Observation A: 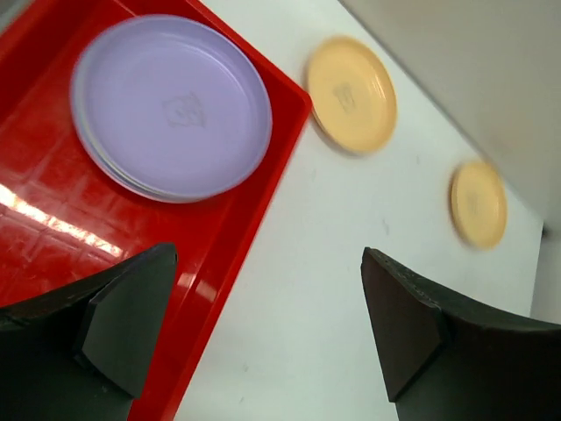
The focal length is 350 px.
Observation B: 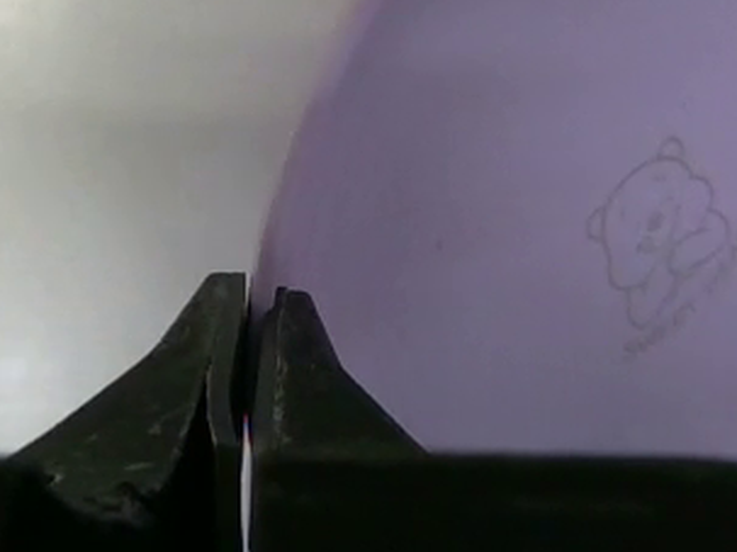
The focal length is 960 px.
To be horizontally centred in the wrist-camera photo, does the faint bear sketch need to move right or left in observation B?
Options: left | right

left

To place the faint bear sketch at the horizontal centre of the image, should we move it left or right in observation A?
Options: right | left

right

